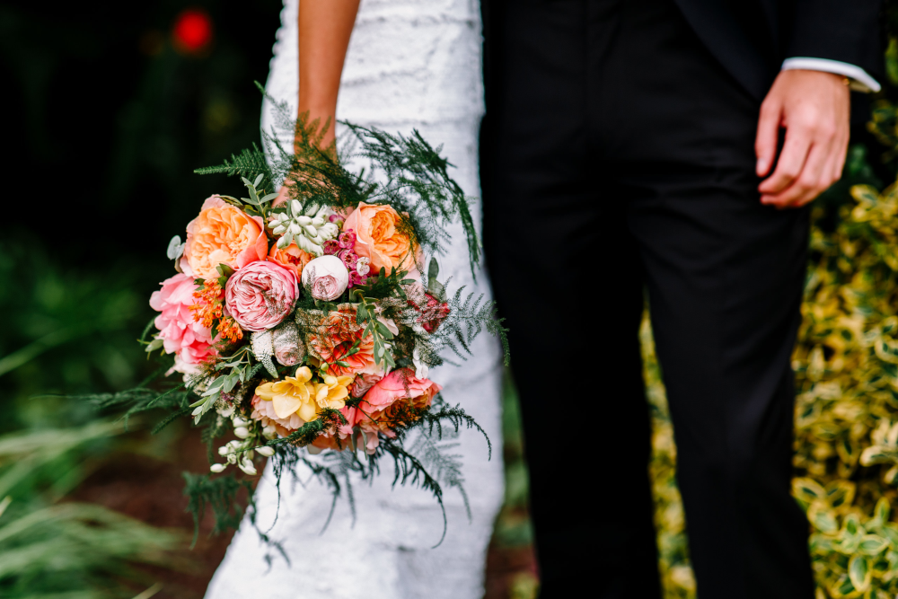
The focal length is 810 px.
The length of the pink garden rose seen at (181, 324) is about 8.3 cm.
From one end to the other, the white dress shirt cuff seen at (838, 69) is roughly 9.7 cm.
A gripper closing on the orange rose seen at (222, 239) needs an opening of about 7.7 cm.
Width-wise, the bridal bouquet seen at (315, 313) comes in at 30.8 cm.
